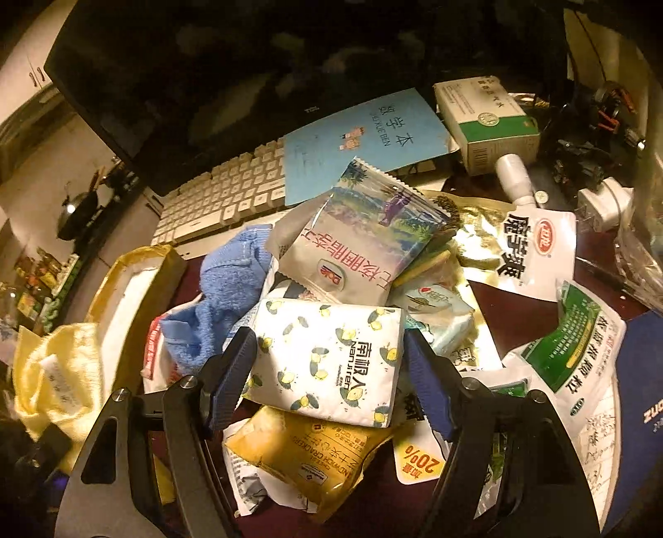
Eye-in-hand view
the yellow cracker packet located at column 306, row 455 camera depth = 4 inches
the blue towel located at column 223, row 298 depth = 7 inches
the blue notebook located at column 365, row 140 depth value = 9 inches
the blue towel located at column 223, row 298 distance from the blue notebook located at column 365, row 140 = 8 inches
